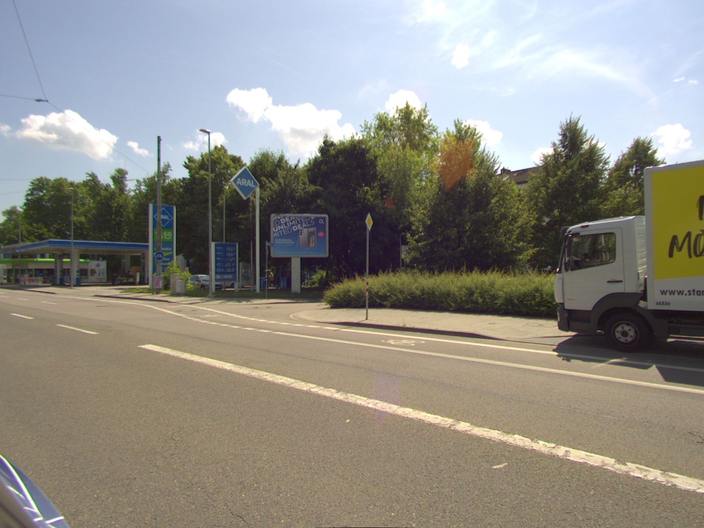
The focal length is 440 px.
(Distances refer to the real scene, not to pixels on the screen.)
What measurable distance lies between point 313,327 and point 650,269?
851cm

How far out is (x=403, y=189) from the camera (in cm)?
3338

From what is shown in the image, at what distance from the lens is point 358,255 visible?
3200 cm

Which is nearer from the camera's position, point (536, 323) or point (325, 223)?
point (536, 323)

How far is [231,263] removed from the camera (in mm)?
30454

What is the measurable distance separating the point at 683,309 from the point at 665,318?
314 mm

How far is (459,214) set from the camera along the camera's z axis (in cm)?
2089

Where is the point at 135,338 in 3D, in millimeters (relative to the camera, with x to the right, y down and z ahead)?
(-4861, 1623, 10080)

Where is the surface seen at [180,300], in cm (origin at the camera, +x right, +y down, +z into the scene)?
(-1043, 215, 2718)

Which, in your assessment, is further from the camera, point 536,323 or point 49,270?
point 49,270

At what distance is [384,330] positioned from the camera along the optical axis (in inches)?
481

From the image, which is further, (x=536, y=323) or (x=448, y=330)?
(x=536, y=323)

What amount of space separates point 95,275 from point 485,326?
84902mm

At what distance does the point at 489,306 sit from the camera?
1434 centimetres

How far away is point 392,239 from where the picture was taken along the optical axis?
106 ft

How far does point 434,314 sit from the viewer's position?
48.8 feet

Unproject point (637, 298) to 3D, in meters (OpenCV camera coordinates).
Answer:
(5.38, 0.64, 8.07)

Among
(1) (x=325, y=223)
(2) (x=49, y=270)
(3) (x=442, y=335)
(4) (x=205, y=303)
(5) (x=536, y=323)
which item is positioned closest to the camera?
(3) (x=442, y=335)

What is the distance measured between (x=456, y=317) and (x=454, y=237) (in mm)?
8399

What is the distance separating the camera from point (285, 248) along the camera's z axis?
2969cm

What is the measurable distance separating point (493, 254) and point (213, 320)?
13.0 m

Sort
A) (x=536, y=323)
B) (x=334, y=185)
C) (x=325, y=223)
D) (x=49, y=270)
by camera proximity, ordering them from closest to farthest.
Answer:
(x=536, y=323), (x=325, y=223), (x=334, y=185), (x=49, y=270)

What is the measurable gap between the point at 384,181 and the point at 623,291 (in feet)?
84.8
